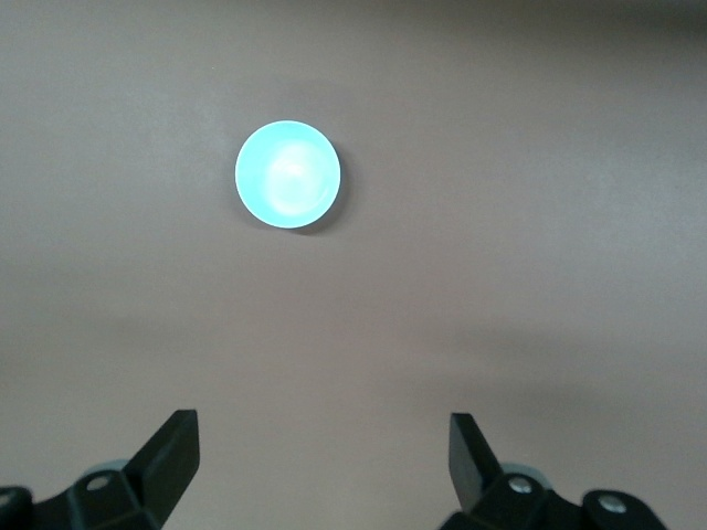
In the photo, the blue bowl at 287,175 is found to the left of the gripper.
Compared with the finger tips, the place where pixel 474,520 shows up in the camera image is lower.
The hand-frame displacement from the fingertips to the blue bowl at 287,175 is 6.8 cm left, 12.8 cm up and 36.5 cm forward.
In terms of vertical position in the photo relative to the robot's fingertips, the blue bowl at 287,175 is further up.
